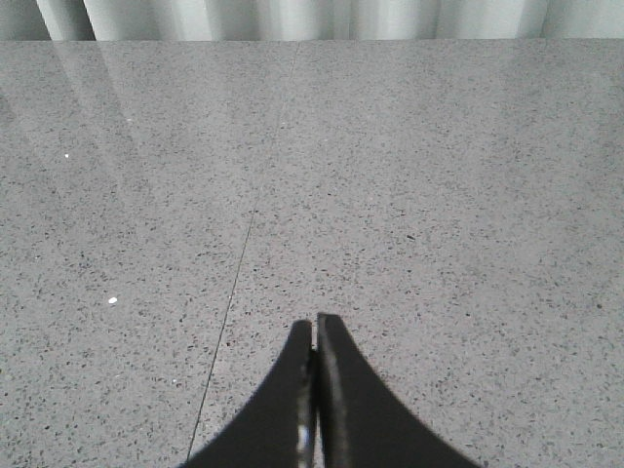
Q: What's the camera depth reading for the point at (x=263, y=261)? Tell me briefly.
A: The range from the camera to the point at (x=263, y=261) is 13.6 in.
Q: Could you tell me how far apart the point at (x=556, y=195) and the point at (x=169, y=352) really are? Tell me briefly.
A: From the point at (x=556, y=195) to the point at (x=169, y=352) it is 12.4 in.
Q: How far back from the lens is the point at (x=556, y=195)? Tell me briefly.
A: In this image, the depth of the point at (x=556, y=195) is roughly 15.2 in.
